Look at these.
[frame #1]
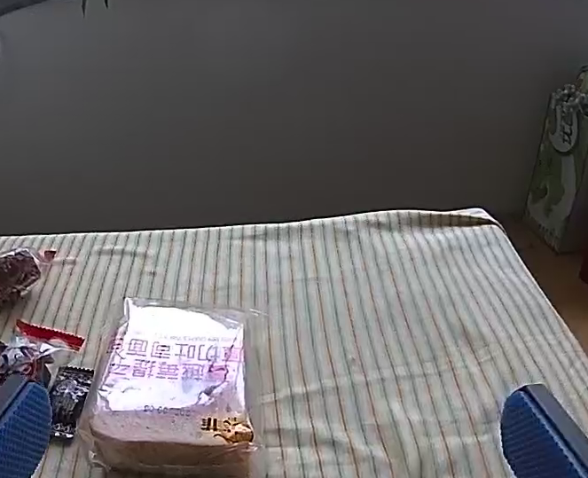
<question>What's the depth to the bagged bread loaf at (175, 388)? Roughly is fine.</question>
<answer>In camera coordinates, the bagged bread loaf at (175, 388) has a depth of 26 centimeters.</answer>
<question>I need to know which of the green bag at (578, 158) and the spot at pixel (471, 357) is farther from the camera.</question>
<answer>Looking at the green bag at (578, 158) and the spot at pixel (471, 357), the one further back is the green bag at (578, 158).</answer>
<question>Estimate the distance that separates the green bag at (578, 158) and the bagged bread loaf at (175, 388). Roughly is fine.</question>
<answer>The green bag at (578, 158) and the bagged bread loaf at (175, 388) are 75 centimeters apart.</answer>
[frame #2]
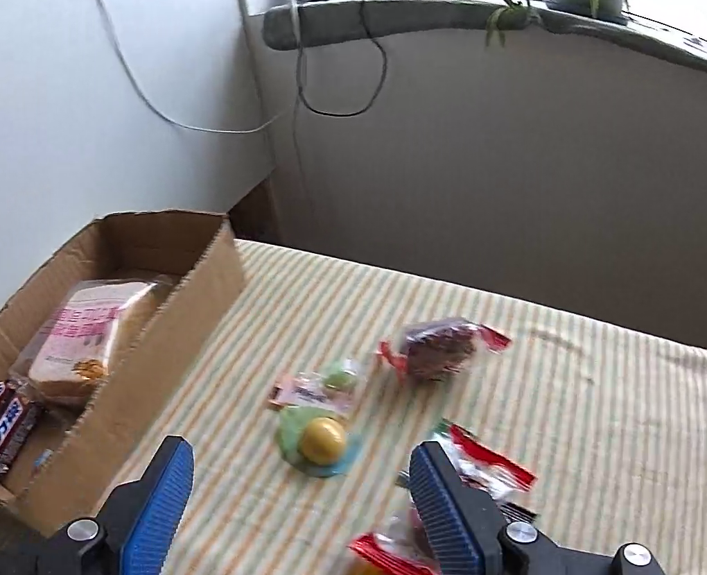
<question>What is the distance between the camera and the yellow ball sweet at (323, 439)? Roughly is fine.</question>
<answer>The camera sees the yellow ball sweet at (323, 439) at a depth of 22 centimeters.</answer>
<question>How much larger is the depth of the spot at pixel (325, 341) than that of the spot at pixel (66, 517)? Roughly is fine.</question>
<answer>The extra depth of the spot at pixel (325, 341) over the spot at pixel (66, 517) is 12 centimeters.</answer>
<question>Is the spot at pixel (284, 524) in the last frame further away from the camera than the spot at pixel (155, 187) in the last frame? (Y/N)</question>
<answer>N</answer>
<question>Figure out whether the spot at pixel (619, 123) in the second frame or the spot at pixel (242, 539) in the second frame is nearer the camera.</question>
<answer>Of the spot at pixel (619, 123) in the second frame and the spot at pixel (242, 539) in the second frame, the one nearer the lens is the spot at pixel (242, 539) in the second frame.</answer>
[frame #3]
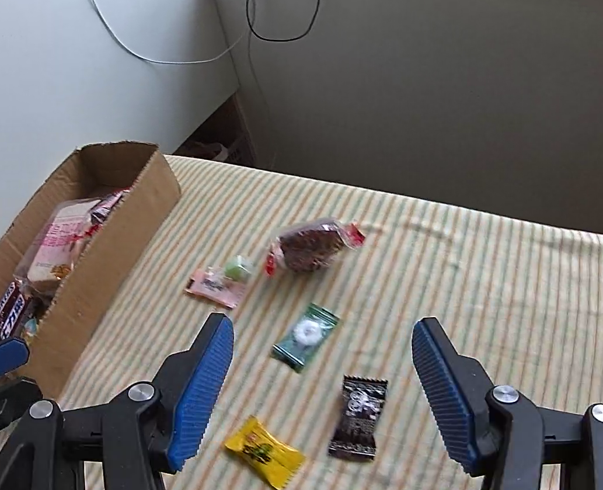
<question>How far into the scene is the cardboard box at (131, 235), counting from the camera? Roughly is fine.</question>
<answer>The cardboard box at (131, 235) has a depth from the camera of 30 centimeters.</answer>
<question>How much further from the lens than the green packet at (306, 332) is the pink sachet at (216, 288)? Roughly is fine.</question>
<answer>Along the optical axis, the pink sachet at (216, 288) is offset behind the green packet at (306, 332) by 4 centimeters.</answer>
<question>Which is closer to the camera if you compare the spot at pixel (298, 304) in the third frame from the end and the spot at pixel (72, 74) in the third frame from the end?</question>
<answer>Out of the spot at pixel (298, 304) in the third frame from the end and the spot at pixel (72, 74) in the third frame from the end, closest to the camera is the spot at pixel (298, 304) in the third frame from the end.</answer>
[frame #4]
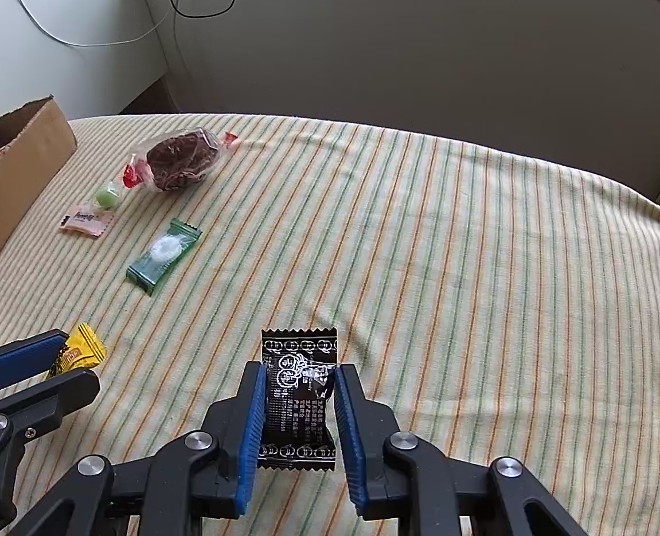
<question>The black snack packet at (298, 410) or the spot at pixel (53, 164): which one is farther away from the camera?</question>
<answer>Measured from the camera, the farther of the black snack packet at (298, 410) and the spot at pixel (53, 164) is the spot at pixel (53, 164).</answer>
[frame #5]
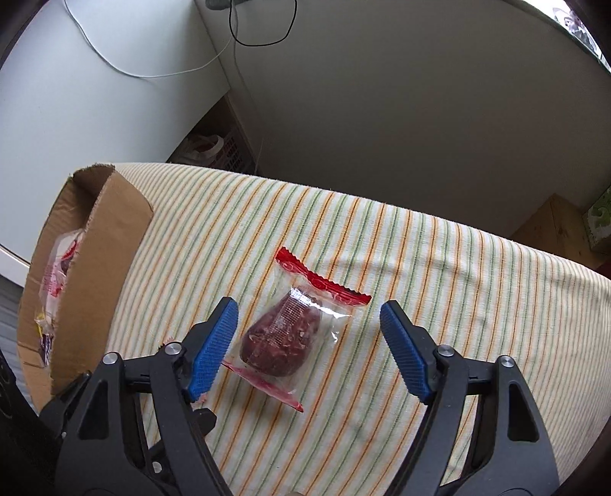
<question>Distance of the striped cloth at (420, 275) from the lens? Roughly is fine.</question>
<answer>The distance from the camera to the striped cloth at (420, 275) comes out to 13 centimeters.</answer>
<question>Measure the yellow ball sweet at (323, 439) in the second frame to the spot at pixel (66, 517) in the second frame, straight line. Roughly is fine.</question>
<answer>The vector from the yellow ball sweet at (323, 439) in the second frame to the spot at pixel (66, 517) in the second frame has a length of 16 centimeters.</answer>
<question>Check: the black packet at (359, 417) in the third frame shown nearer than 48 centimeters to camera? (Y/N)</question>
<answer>Y</answer>
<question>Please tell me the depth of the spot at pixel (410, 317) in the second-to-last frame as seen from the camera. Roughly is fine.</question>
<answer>The camera depth at the spot at pixel (410, 317) in the second-to-last frame is 16 centimeters.</answer>
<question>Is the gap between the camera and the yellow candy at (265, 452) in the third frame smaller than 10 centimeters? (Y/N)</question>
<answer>N</answer>
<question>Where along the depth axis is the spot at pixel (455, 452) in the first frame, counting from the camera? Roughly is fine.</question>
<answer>The depth of the spot at pixel (455, 452) in the first frame is 27 centimeters.</answer>
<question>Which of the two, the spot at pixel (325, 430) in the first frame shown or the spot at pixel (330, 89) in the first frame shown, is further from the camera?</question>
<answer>Comparing how far the spot at pixel (325, 430) in the first frame shown and the spot at pixel (330, 89) in the first frame shown are from the camera, the farther is the spot at pixel (330, 89) in the first frame shown.</answer>
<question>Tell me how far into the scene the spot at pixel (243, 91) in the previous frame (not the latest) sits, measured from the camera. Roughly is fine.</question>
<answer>From the lens, the spot at pixel (243, 91) in the previous frame (not the latest) is about 66 centimeters away.</answer>
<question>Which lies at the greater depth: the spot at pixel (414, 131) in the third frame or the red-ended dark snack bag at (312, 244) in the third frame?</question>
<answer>Of the two, the spot at pixel (414, 131) in the third frame and the red-ended dark snack bag at (312, 244) in the third frame, the farther is the spot at pixel (414, 131) in the third frame.</answer>
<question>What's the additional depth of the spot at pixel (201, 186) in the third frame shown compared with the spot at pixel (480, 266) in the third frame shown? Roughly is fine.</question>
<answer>The depth of the spot at pixel (201, 186) in the third frame shown minus the depth of the spot at pixel (480, 266) in the third frame shown comes out to 12 centimeters.</answer>
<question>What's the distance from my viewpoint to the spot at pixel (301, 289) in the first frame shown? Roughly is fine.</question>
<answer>The spot at pixel (301, 289) in the first frame shown sits 39 centimeters from the camera.</answer>
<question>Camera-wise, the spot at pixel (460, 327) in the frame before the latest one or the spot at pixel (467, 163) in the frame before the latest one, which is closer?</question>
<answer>Between the spot at pixel (460, 327) in the frame before the latest one and the spot at pixel (467, 163) in the frame before the latest one, the one closer to the camera is the spot at pixel (460, 327) in the frame before the latest one.</answer>
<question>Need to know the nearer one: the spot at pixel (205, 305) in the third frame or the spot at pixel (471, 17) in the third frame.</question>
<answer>Between the spot at pixel (205, 305) in the third frame and the spot at pixel (471, 17) in the third frame, the lens is nearest to the spot at pixel (205, 305) in the third frame.</answer>
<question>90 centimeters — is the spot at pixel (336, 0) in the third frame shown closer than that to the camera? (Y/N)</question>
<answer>Y</answer>
